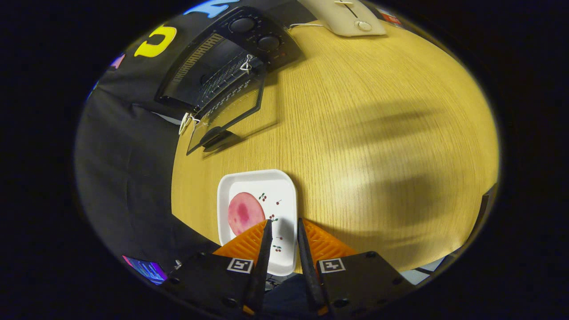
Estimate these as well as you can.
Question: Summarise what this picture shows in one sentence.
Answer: A gripper with orange and black fingers reaches over a white tray holding a pink round item and small dark pieces, on a light wooden table with a dark open-framed object nearby.

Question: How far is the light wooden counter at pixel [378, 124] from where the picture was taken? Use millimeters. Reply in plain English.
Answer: The distance from the camera to the light wooden counter at pixel [378, 124] is 124 millimeters.

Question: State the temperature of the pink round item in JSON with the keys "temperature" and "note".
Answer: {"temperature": null, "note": "The photo can't show how warm or cold it is."}

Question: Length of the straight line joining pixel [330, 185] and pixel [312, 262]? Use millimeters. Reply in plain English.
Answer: Pixel [330, 185] and pixel [312, 262] sit about 92 millimeters from each other.

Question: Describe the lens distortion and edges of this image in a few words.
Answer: Strong fisheye curve with black edges.

